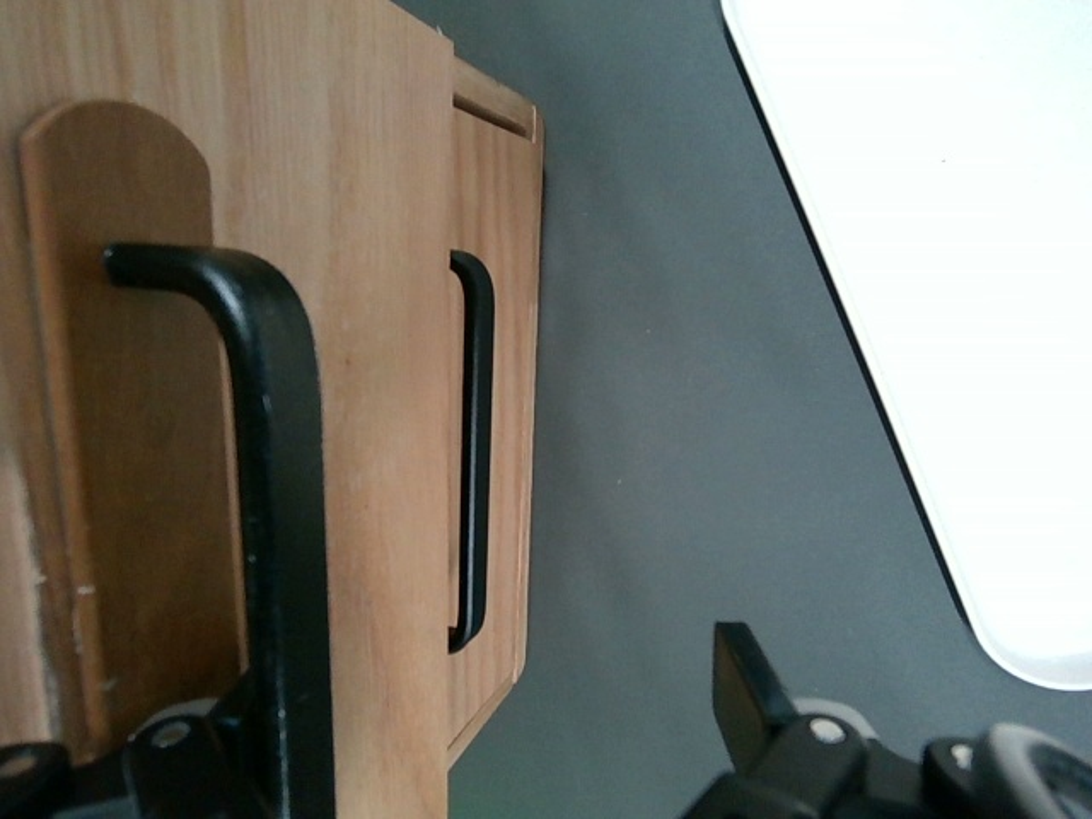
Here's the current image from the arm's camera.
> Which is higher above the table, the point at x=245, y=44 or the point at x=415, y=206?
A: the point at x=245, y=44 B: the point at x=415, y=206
A: the point at x=245, y=44
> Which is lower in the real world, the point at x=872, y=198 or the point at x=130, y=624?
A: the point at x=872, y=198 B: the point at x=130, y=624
A: the point at x=872, y=198
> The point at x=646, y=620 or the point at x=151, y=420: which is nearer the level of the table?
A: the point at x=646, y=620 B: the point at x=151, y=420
A: the point at x=646, y=620
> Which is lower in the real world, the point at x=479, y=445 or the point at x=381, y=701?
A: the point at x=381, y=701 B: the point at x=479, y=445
B: the point at x=479, y=445
